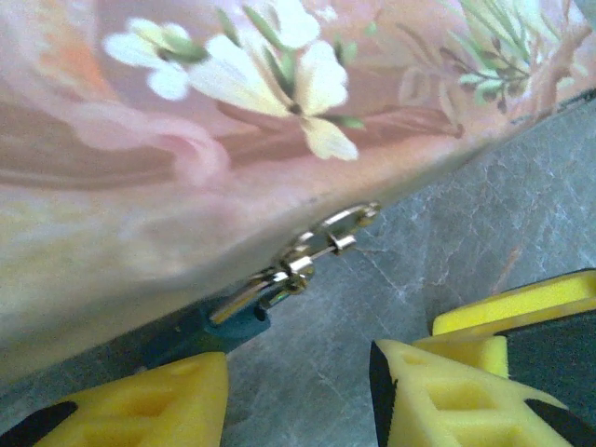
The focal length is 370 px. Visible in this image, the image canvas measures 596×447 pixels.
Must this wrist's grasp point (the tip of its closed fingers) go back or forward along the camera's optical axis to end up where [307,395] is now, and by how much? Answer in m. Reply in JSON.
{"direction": "forward", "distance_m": 0.034}

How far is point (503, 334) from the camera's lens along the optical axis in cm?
8.4

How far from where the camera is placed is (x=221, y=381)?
0.288 feet

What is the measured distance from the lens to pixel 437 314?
0.163 m

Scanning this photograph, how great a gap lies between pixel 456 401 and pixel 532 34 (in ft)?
0.306

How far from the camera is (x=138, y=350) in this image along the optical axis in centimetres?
11.1

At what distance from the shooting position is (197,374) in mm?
76

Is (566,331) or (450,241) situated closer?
(566,331)

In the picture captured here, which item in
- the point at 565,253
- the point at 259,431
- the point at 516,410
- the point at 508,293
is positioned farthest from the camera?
the point at 565,253

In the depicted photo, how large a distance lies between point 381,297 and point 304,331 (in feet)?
0.127

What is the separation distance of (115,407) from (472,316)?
13.2cm

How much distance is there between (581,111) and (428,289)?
0.235 meters

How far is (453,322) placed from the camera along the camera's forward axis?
150 millimetres

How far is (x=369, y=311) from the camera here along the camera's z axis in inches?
5.86

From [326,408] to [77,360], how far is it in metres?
0.082

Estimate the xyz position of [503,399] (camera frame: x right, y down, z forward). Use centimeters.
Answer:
(3.7, 3.1, 6.3)

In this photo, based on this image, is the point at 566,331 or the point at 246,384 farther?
the point at 246,384

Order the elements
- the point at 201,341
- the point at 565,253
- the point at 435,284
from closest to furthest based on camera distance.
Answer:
the point at 201,341
the point at 435,284
the point at 565,253

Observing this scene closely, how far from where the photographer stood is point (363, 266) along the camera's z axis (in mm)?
155

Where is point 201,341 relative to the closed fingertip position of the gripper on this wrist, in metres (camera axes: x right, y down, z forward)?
(-0.025, -0.004, 0.002)

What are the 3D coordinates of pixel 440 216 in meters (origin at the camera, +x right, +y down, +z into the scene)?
(0.074, -0.004, 0.183)

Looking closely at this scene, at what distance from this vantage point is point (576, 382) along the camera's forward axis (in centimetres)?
7.5

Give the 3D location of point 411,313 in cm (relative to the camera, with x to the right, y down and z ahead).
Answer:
(5.1, 3.8, 15.7)

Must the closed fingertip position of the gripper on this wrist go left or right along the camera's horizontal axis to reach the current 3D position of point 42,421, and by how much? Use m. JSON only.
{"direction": "left", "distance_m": 0.043}

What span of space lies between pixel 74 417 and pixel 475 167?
213mm

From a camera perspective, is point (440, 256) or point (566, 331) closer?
point (566, 331)

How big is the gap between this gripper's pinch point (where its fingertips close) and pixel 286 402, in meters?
0.040
